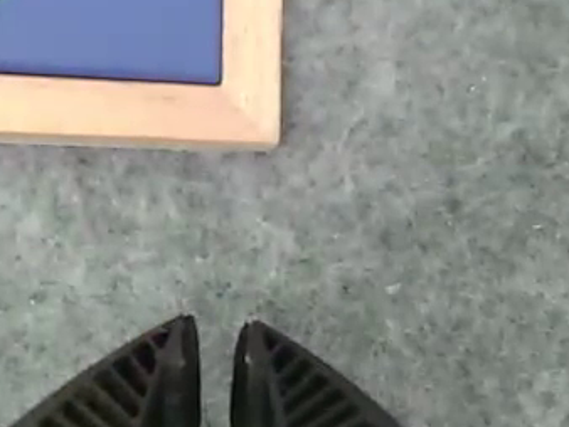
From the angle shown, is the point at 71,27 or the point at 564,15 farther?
the point at 564,15

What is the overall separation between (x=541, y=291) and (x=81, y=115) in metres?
0.092

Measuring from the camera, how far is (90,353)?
0.434ft

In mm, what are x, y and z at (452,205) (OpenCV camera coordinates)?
(32, -1, 146)

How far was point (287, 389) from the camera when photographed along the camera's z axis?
0.368ft

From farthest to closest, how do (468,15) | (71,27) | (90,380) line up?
(468,15) → (71,27) → (90,380)

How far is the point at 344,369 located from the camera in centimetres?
14.0

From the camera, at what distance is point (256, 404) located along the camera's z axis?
11.5cm

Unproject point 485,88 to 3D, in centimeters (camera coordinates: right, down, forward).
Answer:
(3.9, -2.4, 14.9)

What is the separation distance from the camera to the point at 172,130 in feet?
0.423

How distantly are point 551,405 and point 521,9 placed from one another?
77mm

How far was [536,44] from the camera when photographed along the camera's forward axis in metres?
0.152

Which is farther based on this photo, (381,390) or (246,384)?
(381,390)

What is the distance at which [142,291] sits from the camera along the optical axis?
0.135 metres

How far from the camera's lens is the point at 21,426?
0.314 ft

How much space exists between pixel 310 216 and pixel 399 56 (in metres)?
0.036

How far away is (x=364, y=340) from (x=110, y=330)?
4.6cm

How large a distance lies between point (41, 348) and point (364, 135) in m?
0.070

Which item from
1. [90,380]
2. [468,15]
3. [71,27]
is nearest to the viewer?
[90,380]

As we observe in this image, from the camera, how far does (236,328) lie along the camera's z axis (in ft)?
0.449

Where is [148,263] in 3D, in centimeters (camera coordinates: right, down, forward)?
(-2.4, 0.9, 13.5)

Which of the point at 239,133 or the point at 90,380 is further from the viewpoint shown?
the point at 239,133

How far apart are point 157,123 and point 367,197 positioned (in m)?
0.042
